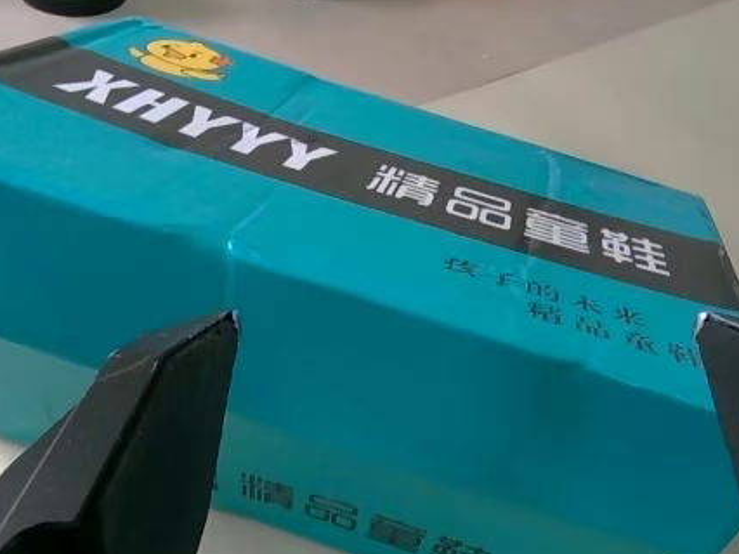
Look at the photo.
Tell me how far it is between the spot at pixel (413, 124) and the spot at pixel (54, 191).
1) 6 cm
2) 11 cm
3) 2 cm
4) 3 cm
2)
Tell me how far it is between the spot at pixel (545, 407) and the spot at pixel (675, 198).
1) 11 cm
2) 7 cm
1)
Tell me how far it is between the spot at pixel (649, 249) and the spot at pixel (401, 303).
1) 5 cm
2) 8 cm
3) 13 cm
4) 3 cm
2)
Taking 10 cm as the threshold, is the spot at pixel (545, 407) beyond it from the camera?
1) No
2) Yes
2)
Depth reading at the spot at pixel (413, 124)?
1) 21 cm
2) 47 cm
3) 31 cm
4) 14 cm
1)
Let me know the depth of the spot at pixel (401, 303).
1) 25 cm
2) 13 cm
2)
please estimate depth for the spot at pixel (649, 249)
1) 17 cm
2) 9 cm
1)
Judging by depth only, is the spot at pixel (675, 198) nearer to the viewer than the spot at pixel (54, 191)?
1) No
2) Yes
1)
